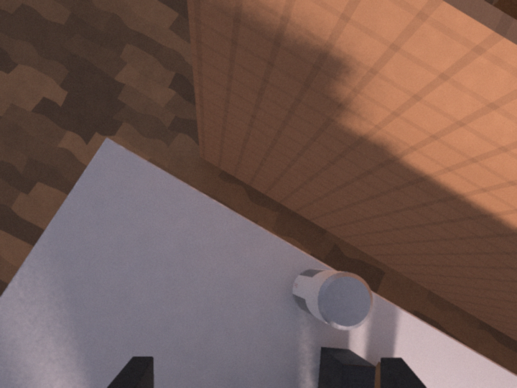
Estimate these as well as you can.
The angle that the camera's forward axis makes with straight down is 10 deg.
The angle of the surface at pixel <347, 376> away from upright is 90 deg.
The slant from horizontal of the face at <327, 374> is 90 deg.
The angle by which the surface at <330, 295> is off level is 0 deg.
